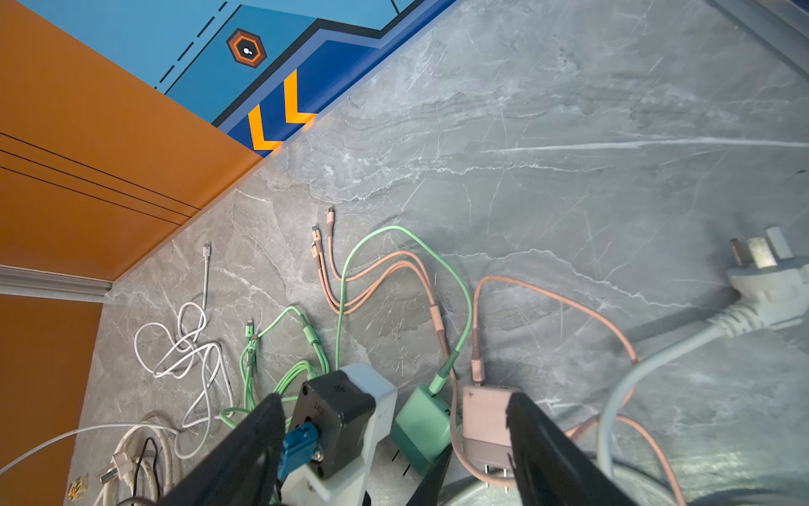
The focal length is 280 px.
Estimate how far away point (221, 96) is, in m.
0.423
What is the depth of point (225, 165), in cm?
52.8
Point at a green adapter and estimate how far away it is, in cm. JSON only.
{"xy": [419, 431], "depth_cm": 22.2}
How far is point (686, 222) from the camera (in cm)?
19.4
